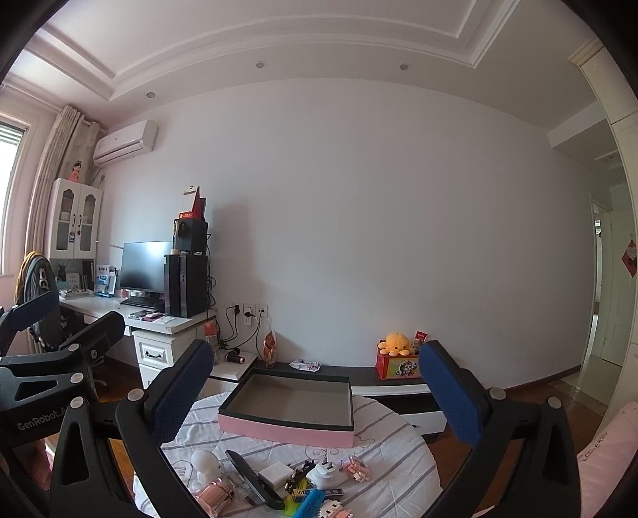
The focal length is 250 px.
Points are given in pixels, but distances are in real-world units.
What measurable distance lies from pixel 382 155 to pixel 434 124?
0.573 m

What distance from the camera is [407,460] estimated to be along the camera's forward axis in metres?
0.334

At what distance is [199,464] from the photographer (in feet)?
0.921

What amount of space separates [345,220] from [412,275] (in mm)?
566

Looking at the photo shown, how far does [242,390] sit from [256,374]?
0.301 ft

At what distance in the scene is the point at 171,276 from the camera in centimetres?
124.7

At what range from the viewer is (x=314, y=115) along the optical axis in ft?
5.081

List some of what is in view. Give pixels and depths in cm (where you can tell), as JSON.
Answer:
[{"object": "white figurine", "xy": [204, 462], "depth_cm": 28.7}, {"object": "white charger cube", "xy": [275, 474], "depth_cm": 29.5}, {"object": "white plug adapter", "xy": [327, 471], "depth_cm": 28.3}, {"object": "blue stick", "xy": [309, 502]}, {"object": "low dark cabinet", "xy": [359, 372], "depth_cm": 143.9}, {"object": "striped cloth", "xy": [394, 458], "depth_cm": 34.7}]

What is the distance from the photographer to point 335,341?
154.6 cm

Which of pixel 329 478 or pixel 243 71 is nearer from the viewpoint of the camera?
pixel 329 478

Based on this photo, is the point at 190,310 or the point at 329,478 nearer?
the point at 329,478

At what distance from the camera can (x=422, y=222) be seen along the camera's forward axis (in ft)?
4.951

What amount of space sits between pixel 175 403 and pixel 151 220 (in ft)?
6.780

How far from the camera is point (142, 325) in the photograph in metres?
1.063

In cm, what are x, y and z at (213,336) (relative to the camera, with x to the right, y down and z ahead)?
(-58.7, 37.2, 131.4)

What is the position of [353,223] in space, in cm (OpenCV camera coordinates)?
(25.5, -31.3, 153.7)

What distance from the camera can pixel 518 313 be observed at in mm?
1447

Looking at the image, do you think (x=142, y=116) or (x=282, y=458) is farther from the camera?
(x=142, y=116)
